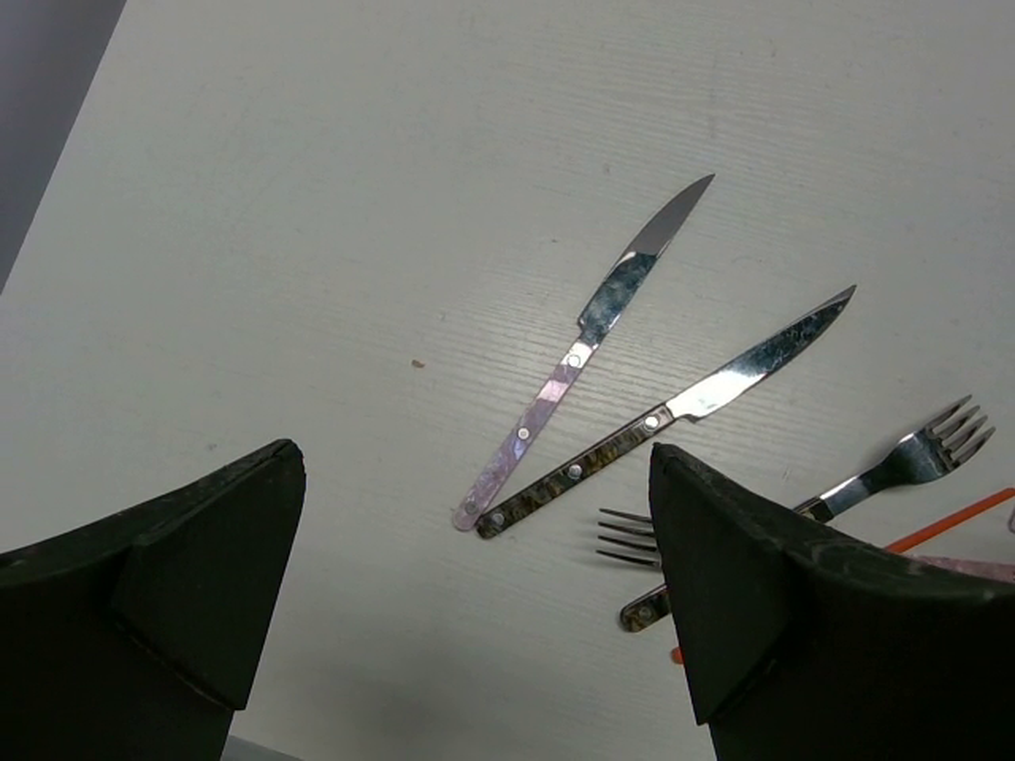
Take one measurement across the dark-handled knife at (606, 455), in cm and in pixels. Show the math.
Actual size ≈ 22.0 cm
Endpoints: (479, 534), (839, 314)
Apparent size = √((839 − 479)² + (534 − 314)²) = 422 px
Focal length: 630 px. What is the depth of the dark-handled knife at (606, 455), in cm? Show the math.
Depth = focal length × actual size ÷ apparent size = 630 × 22.0 ÷ 422 = 32.8 cm
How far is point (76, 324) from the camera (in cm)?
35.3
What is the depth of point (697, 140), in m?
0.348
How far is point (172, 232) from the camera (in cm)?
35.9
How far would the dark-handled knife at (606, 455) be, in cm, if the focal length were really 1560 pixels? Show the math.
Depth = focal length × actual size ÷ apparent size = 1560 × 22.0 ÷ 422 = 81.3 cm
